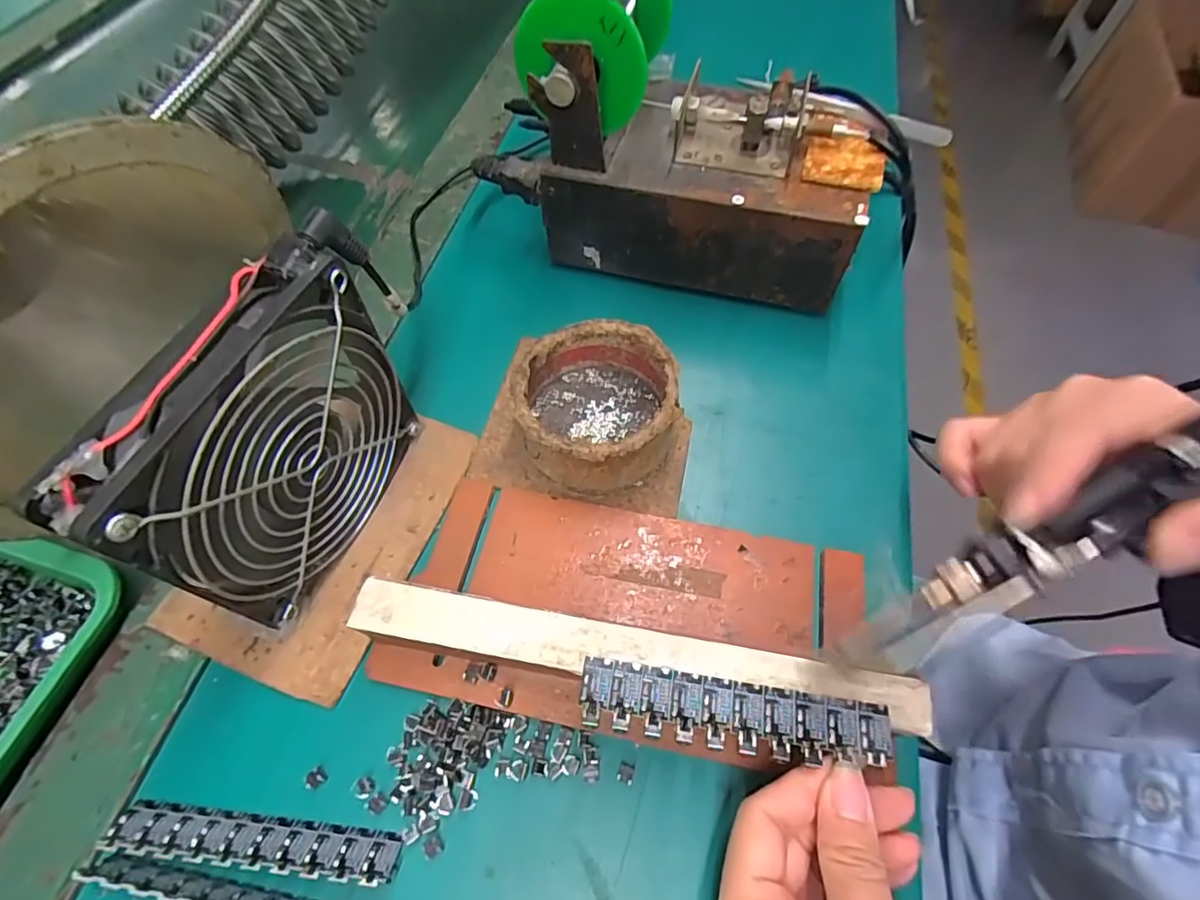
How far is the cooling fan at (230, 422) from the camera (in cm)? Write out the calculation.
Edge pixels: (353, 234), (53, 534)
Actual size: about 17.5 cm
Size in the image = sqrt((353 - 53)^2 + (534 - 234)^2) = 424 px
Focal length: about 560 px
Distance from the camera = focal length * actual size / size in the image = 560 * 17.5 / 424 = 23.1 cm
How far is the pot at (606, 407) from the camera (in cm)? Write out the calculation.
Edge pixels: (596, 319), (596, 495)
Actual size: about 9.1 cm
Size in the image = 495 - 319 = 176 px
Distance from the camera = focal length * actual size / size in the image = 560 * 9.1 / 176 = 29.0 cm
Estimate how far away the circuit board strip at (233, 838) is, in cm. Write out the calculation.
Edge pixels: (113, 825), (398, 862)
Actual size: about 10.9 cm
Size in the image = sqrt((398 - 113)^2 + (862 - 825)^2) = 287 px
Distance from the camera = focal length * actual size / size in the image = 560 * 10.9 / 287 = 21.3 cm
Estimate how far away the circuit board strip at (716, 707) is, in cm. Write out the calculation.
Edge pixels: (580, 691), (892, 746)
Actual size: about 11.3 cm
Size in the image = sqrt((892 - 580)^2 + (746 - 691)^2) = 317 px
Distance from the camera = focal length * actual size / size in the image = 560 * 11.3 / 317 = 20.0 cm
